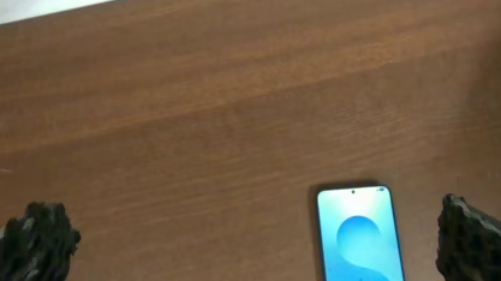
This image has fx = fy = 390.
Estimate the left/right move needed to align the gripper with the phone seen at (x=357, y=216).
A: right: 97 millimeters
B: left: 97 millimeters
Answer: A
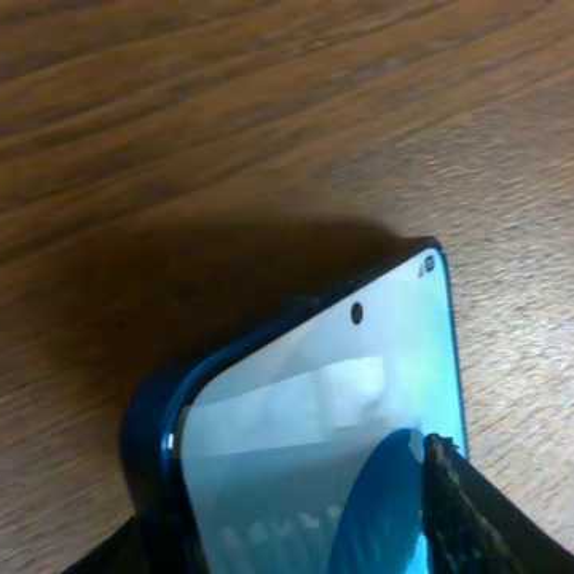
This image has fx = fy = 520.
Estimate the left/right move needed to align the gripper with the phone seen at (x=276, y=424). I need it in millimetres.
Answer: left: 7 millimeters
